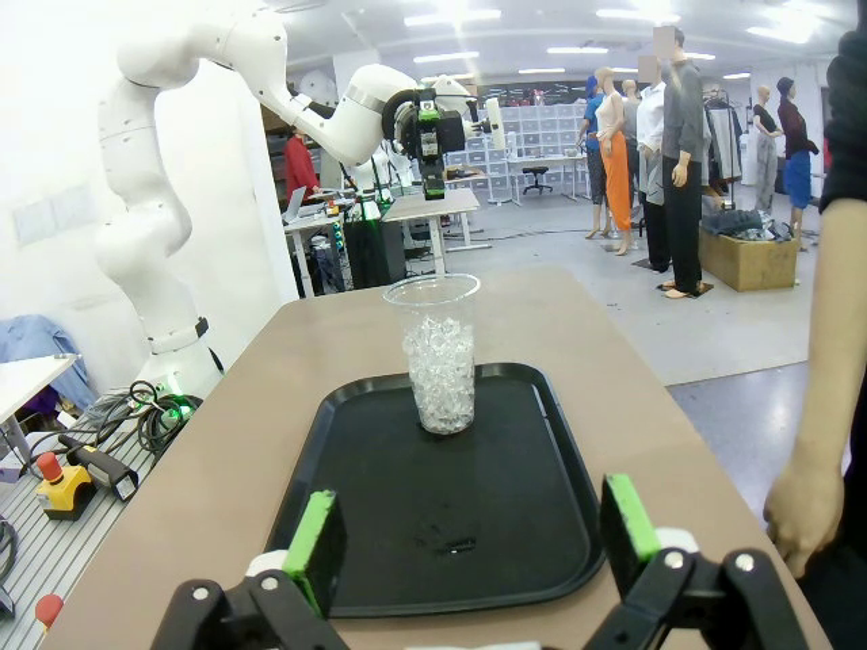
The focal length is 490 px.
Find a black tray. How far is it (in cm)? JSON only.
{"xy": [477, 517], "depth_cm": 36.2}
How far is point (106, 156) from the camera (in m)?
0.672
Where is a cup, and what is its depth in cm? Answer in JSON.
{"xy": [431, 304], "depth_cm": 42.5}
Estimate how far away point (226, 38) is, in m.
0.637
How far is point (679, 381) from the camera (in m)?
2.119
